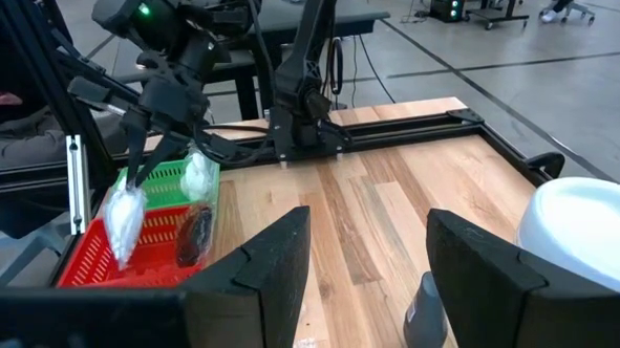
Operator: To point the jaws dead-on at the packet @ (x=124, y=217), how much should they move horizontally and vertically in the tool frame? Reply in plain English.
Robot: Move the gripper 23.5 centimeters left and 12.5 centimeters down.
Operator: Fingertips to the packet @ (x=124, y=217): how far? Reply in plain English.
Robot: roughly 34.3 centimeters
